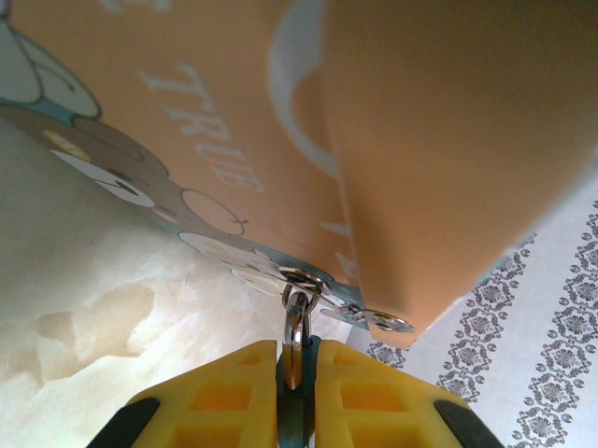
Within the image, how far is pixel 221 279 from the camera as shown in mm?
162

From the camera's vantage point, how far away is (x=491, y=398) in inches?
24.78

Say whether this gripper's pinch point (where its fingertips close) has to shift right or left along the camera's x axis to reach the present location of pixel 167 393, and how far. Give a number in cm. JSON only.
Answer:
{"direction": "left", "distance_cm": 2.3}

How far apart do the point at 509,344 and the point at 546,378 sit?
7.2cm

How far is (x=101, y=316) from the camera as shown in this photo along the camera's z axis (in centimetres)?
10.4

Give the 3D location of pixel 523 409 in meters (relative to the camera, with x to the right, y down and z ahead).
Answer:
(0.389, 0.307, 0.612)

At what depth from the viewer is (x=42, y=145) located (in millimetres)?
73

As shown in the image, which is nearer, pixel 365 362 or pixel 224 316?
pixel 365 362

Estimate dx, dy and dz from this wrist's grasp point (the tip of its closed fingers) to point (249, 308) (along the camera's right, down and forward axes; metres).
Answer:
(-0.025, 0.010, 0.107)

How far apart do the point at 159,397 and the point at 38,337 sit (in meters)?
0.045

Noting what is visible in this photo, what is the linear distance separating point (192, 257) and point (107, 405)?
5.6cm

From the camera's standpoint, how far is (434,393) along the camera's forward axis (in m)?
0.066

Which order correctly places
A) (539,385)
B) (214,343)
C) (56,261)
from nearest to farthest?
(56,261) → (214,343) → (539,385)

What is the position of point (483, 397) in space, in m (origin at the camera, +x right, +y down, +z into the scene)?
(0.332, 0.296, 0.633)

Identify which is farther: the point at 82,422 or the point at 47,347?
the point at 82,422

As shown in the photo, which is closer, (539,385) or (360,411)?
(360,411)

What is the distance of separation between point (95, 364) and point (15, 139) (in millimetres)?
70

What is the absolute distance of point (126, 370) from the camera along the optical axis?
0.123m

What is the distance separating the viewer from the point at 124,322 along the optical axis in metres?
0.114

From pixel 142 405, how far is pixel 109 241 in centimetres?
5.1

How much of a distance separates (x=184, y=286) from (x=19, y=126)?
0.269 feet

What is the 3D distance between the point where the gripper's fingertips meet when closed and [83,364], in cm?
6.2

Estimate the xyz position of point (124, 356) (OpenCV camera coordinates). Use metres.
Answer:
(-0.055, 0.042, 0.120)

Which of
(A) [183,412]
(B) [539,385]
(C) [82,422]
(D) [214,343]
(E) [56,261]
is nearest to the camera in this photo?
(A) [183,412]

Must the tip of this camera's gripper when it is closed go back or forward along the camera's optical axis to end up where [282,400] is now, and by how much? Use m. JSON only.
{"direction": "back", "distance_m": 0.017}

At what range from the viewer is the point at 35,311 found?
0.280 feet

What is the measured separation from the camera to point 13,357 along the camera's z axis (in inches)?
3.31
